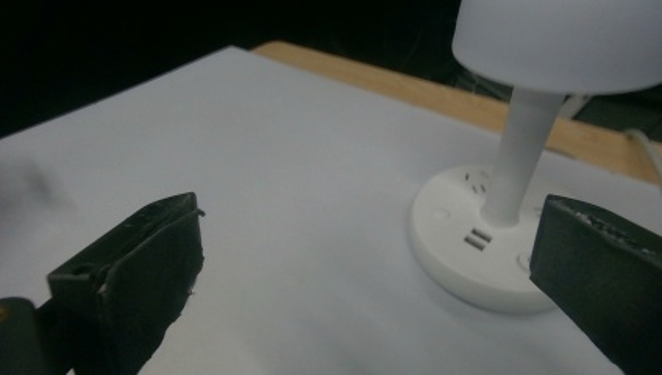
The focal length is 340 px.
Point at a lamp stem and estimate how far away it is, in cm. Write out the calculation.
Position in the image: (534, 105)
Endpoints: (500, 149), (536, 163)
Size in pixels = √((536 - 500)² + (163 - 149)²) = 39 px
Actual size ≈ 2.0 cm
Depth = focal length · actual size / size in pixels = 340 · 2.0 / 39 = 17.4 cm
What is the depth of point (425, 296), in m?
0.223
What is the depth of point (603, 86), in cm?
12.7
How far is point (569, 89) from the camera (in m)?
0.130
